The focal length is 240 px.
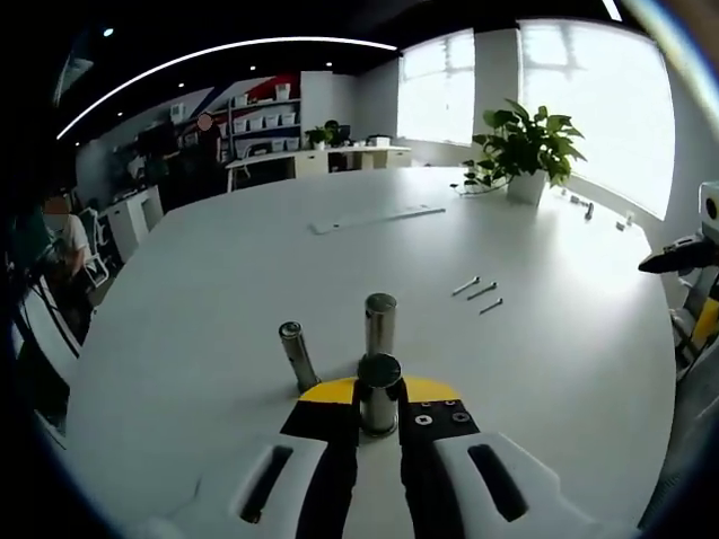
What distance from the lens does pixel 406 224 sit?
1.390 ft

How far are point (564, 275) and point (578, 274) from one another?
42 millimetres

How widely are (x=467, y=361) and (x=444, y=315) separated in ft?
0.193

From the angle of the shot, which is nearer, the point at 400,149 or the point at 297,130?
the point at 400,149

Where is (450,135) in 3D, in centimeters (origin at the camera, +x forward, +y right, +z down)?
(280.8, 125.2, -189.2)

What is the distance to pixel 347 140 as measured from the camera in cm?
335.6

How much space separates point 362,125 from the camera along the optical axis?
181.58 inches

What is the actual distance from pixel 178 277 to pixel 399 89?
14.859 ft

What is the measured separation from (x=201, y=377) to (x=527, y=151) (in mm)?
882

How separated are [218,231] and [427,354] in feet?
1.506

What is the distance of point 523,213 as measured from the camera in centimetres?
53.4

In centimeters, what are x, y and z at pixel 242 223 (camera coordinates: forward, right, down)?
(46.1, -25.1, -9.8)

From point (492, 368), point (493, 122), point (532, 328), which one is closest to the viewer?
point (492, 368)

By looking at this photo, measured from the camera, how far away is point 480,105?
82.21 inches

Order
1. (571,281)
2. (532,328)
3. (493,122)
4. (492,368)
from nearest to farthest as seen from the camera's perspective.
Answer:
(492,368)
(532,328)
(571,281)
(493,122)

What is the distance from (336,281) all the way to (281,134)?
5090 millimetres

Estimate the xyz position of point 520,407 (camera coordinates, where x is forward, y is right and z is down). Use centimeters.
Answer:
(12.7, 12.0, 10.4)

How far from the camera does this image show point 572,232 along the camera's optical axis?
0.442m

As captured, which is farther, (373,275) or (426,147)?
(426,147)

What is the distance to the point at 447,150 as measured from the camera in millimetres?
2916

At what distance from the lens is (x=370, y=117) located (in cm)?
428.7

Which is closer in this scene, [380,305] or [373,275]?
[380,305]

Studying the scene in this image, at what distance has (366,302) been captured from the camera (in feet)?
0.476
